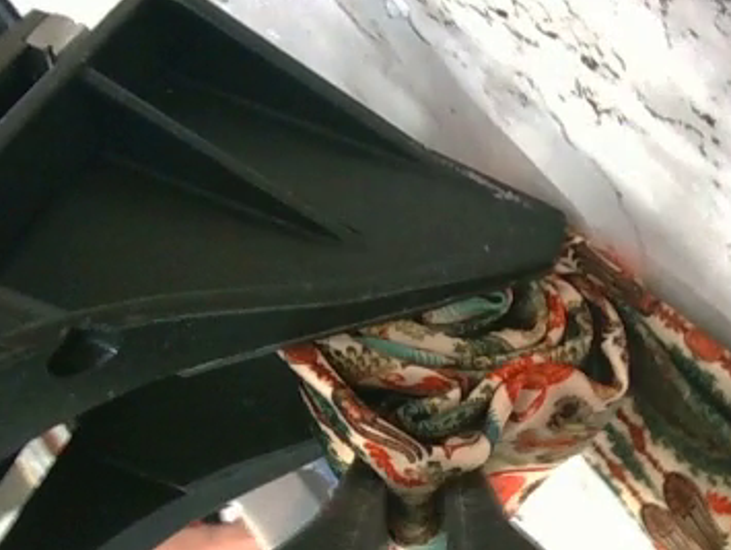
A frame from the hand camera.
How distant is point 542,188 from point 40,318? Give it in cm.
Straight line: 9 cm.
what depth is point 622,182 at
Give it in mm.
129 mm from the camera.
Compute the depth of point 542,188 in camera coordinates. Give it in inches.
Maybe 6 in.
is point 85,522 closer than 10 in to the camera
Yes.
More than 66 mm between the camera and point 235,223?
Yes.
